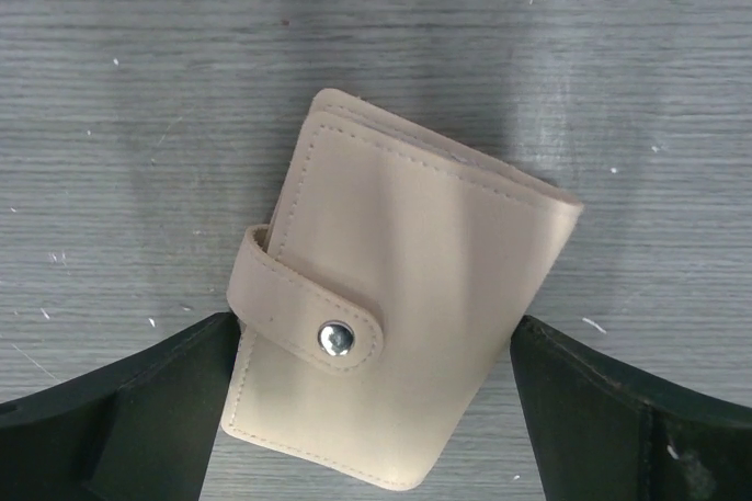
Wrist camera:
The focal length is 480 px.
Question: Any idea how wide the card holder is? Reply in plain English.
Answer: The span of the card holder from edge to edge is 3.0 inches.

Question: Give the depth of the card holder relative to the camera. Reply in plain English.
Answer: The card holder sits 4.8 inches from the camera.

